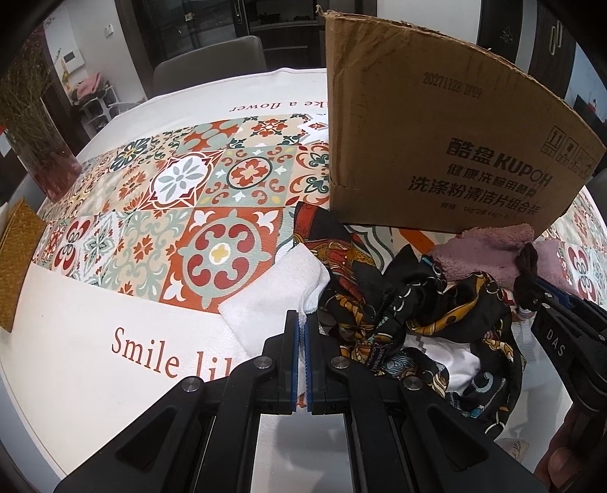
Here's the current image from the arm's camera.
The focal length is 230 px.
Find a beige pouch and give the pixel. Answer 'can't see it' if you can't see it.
can't see it

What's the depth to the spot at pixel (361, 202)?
The depth is 16.0 centimetres.

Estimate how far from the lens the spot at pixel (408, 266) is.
Looks like 12.6 centimetres.

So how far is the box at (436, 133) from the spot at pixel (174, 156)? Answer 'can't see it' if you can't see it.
Straight line: 32.0 centimetres.

